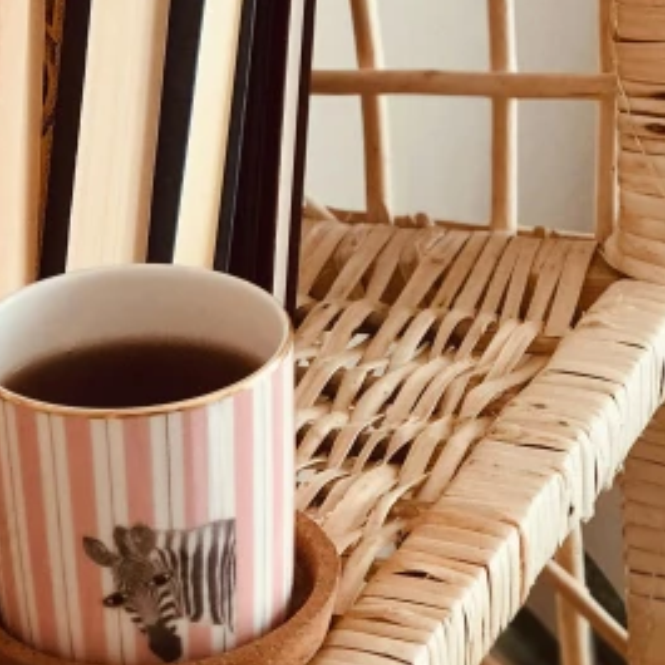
What's the depth of the mug rim in this frame in m? 0.672
What distance is there between the striped ceramic mug at pixel 129,470 and the mug rim at pixel 129,407 in m? 0.040
